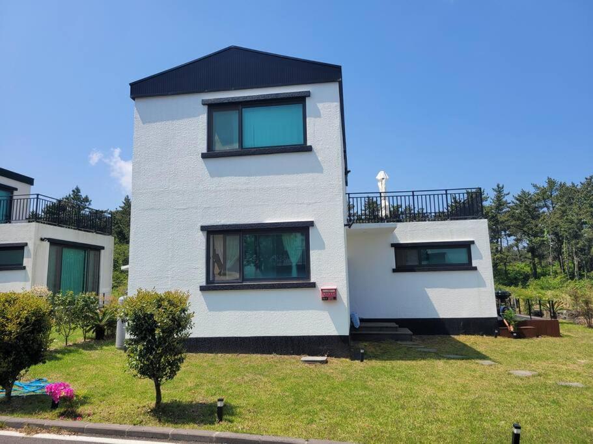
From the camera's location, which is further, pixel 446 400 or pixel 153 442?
pixel 446 400

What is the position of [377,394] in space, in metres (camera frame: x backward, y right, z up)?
(-5.87, 1.27, -2.72)

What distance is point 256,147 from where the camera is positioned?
9.29 metres

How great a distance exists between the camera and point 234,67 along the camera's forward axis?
31.4ft

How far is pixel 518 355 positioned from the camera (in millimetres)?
9164

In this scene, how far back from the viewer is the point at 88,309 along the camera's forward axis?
32.7ft

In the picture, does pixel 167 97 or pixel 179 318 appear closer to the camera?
pixel 179 318

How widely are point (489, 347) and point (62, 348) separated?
35.9 ft

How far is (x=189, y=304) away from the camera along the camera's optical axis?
221 inches

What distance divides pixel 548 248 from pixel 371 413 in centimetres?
5667

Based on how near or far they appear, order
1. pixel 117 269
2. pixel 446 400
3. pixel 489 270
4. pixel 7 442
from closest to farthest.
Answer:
pixel 7 442 → pixel 446 400 → pixel 489 270 → pixel 117 269

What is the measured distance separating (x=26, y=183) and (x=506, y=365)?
76.0ft

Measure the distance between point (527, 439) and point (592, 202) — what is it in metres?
60.9

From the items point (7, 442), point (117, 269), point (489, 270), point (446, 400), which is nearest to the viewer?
point (7, 442)

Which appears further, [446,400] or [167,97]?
[167,97]

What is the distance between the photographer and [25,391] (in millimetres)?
6020

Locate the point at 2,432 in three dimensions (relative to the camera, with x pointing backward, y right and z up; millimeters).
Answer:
(-4738, -3731, -2674)

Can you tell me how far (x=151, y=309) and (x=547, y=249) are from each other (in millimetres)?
58757

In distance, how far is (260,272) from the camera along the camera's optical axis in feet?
29.1

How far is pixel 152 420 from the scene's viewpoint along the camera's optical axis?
192 inches

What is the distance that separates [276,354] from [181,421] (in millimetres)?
3784

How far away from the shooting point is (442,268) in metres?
12.5

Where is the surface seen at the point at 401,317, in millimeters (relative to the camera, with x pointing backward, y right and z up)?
(-12555, 3543, -3215)
